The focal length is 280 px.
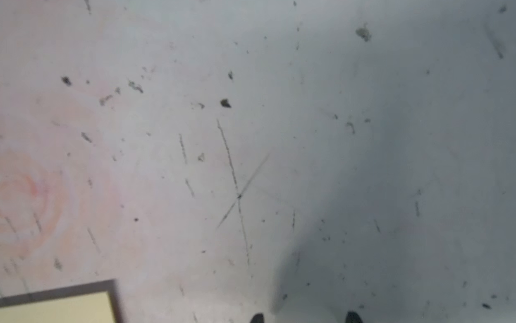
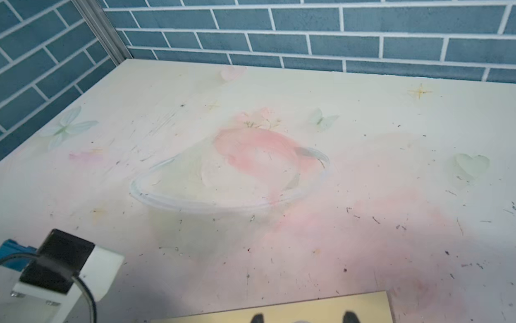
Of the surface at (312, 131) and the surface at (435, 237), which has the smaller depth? The nearer one is the surface at (435, 237).
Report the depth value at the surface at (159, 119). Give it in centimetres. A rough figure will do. It's about 51 centimeters away.
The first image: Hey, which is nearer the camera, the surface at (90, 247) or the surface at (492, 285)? That's the surface at (492, 285).
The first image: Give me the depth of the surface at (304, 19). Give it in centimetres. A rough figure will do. Depth: 9 centimeters.
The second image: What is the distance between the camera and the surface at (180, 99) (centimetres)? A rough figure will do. Close to 54 centimeters.
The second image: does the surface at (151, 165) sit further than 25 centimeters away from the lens yep
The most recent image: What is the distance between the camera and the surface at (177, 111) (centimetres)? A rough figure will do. Estimated at 52 centimeters.
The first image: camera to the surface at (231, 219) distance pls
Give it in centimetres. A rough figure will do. About 10 centimeters.
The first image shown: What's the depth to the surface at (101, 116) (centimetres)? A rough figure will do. I'd estimate 11 centimeters.
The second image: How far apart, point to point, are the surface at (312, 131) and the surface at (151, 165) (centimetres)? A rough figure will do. 24 centimeters or so.
